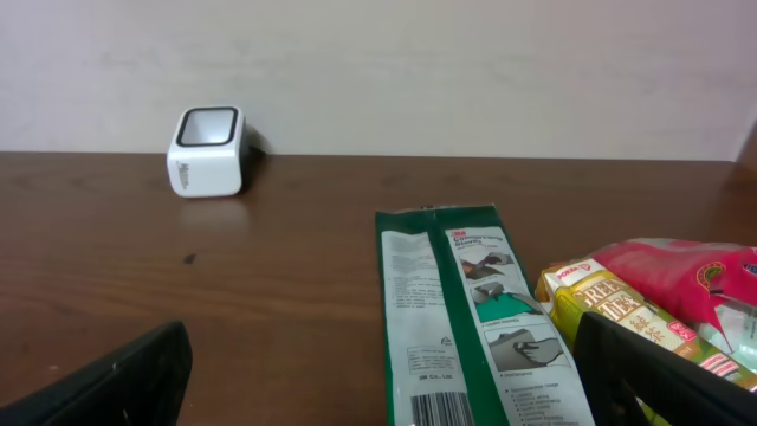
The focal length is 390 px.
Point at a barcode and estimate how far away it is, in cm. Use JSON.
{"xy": [440, 408], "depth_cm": 23.9}
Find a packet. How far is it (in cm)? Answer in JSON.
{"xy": [481, 372], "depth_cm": 26.2}
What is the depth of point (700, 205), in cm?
49.2
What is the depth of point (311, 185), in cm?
53.2
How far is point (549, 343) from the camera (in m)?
0.277
